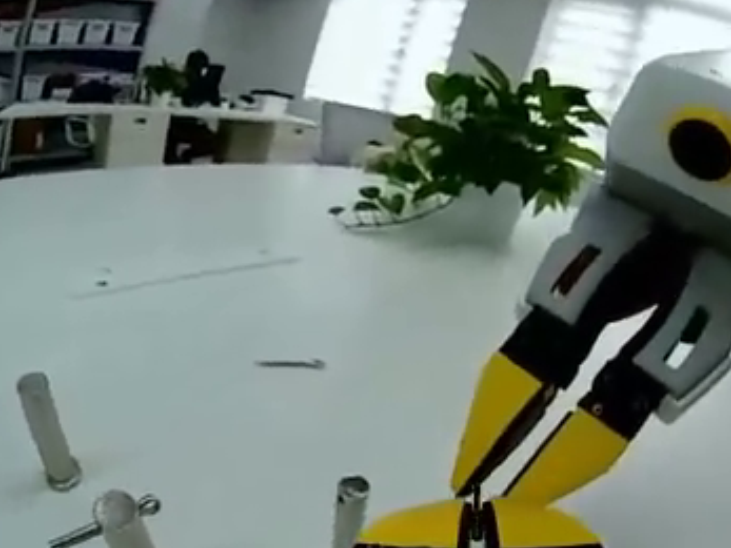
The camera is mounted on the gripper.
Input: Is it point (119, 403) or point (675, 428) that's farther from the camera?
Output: Point (675, 428)
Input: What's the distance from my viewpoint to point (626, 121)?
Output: Approx. 120 millimetres
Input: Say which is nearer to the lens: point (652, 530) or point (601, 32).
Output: Point (652, 530)
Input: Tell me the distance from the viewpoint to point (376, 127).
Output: Approx. 1780 millimetres
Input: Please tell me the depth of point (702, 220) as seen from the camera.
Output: Approx. 118 millimetres
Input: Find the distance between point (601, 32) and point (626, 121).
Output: Approx. 2681 millimetres
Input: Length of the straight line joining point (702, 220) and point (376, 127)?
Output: Approx. 1763 millimetres
